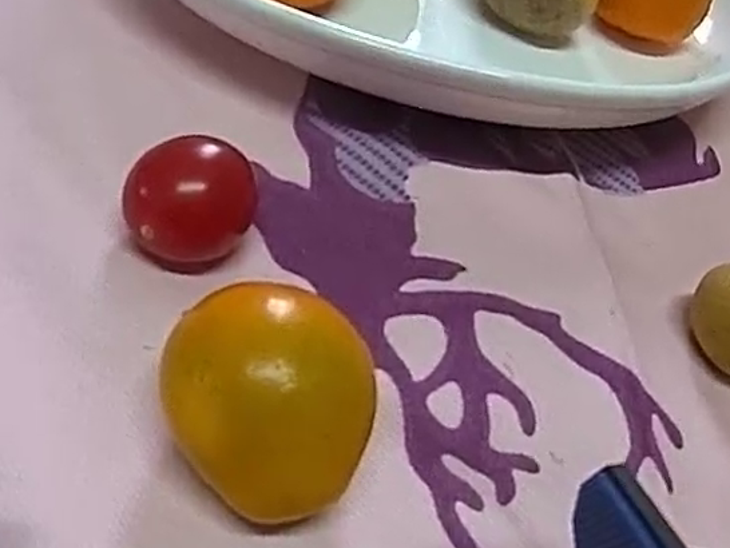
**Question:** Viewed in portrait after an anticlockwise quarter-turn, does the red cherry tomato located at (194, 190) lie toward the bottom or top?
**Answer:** Bottom.

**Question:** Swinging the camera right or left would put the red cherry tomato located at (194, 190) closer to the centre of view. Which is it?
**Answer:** Left.

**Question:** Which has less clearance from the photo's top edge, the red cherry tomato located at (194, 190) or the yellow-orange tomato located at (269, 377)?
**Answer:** The red cherry tomato.

